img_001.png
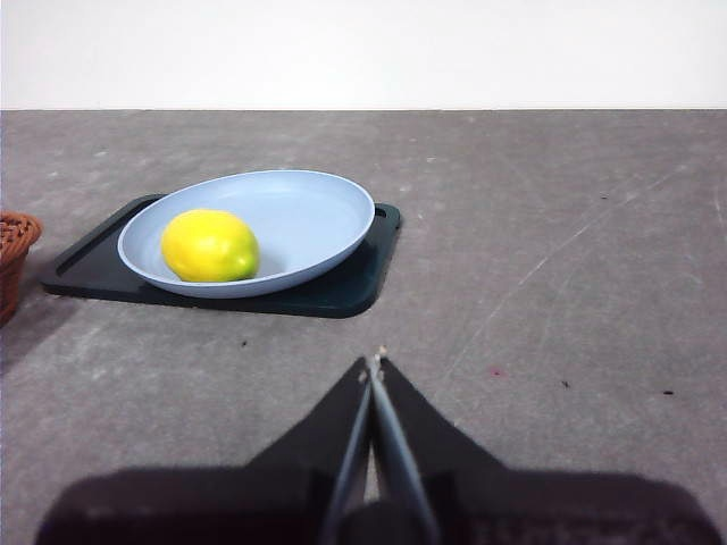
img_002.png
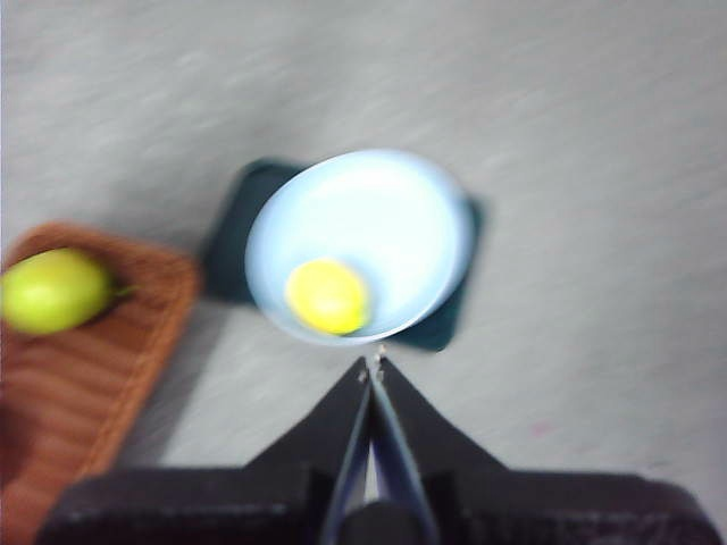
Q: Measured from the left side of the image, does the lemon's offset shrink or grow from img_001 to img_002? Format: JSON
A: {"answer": "grow"}
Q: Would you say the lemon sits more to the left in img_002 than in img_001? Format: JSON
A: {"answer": "no"}
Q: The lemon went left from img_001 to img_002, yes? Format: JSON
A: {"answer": "no"}
